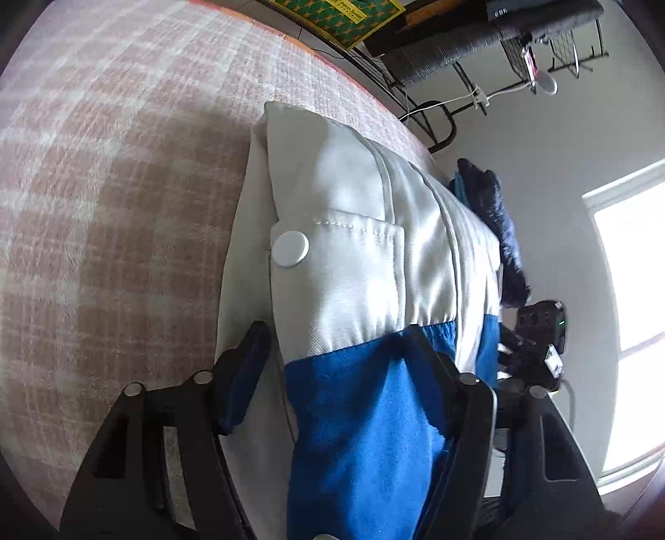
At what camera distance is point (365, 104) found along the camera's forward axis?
0.30 metres

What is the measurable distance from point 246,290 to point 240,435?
6.8cm

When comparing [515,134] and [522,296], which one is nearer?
[522,296]

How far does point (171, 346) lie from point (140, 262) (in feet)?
0.13

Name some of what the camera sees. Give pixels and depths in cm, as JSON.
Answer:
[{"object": "round white snap", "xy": [290, 248], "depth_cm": 9.1}, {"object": "black metal rack", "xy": [466, 79], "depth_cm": 71.3}, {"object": "pink checked bed cover", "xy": [125, 207], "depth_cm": 8.9}]

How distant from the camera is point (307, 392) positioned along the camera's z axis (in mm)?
83

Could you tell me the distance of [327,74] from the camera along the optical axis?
0.26m

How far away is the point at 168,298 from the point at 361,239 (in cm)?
8.9

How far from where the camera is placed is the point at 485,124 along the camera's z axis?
117.1cm

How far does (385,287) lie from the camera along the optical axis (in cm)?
10.9

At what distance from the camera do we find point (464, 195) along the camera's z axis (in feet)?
1.58

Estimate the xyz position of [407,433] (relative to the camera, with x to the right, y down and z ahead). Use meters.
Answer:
(0.033, 0.078, 0.094)

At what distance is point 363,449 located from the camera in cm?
8.0

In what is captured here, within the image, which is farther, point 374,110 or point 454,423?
point 374,110

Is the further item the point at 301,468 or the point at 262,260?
the point at 262,260

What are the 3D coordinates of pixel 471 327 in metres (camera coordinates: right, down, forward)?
(0.097, 0.046, 0.158)

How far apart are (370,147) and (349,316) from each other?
0.319 feet

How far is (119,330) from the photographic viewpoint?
0.08m
